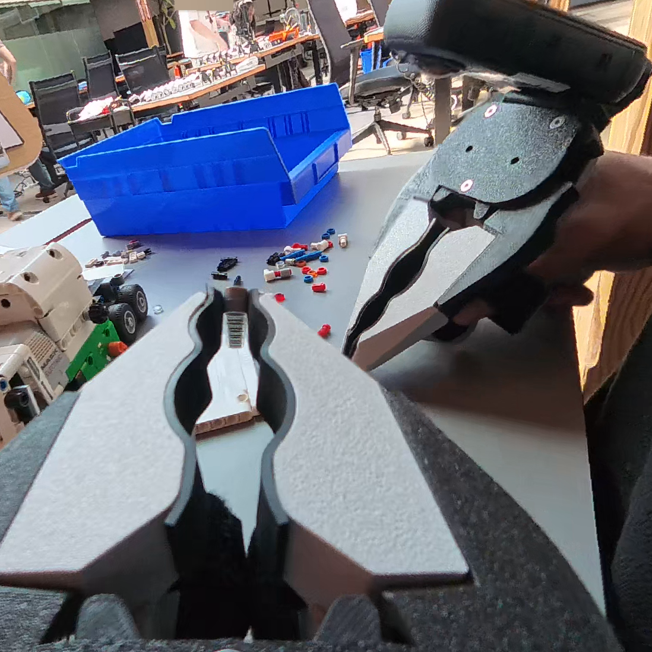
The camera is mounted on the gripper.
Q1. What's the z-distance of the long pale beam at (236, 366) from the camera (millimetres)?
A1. 293 millimetres

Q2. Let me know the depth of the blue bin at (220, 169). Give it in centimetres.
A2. 47.9 centimetres

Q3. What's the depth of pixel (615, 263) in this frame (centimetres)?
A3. 26.6 centimetres

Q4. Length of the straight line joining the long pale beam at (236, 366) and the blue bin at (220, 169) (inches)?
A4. 10.5 inches

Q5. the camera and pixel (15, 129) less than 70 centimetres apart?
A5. yes

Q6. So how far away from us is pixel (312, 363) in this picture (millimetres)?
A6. 106 millimetres

